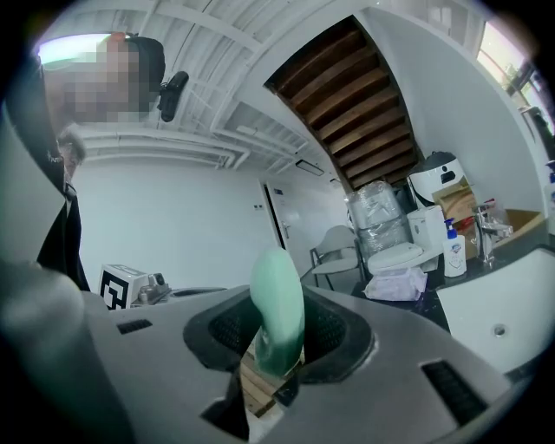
The camera sees the point at (274, 140) at a depth of 1.86 m.
The camera sees the point at (331, 167) at a depth of 3.95 m.
The camera sees the point at (370, 149) at a depth of 1.52 m.
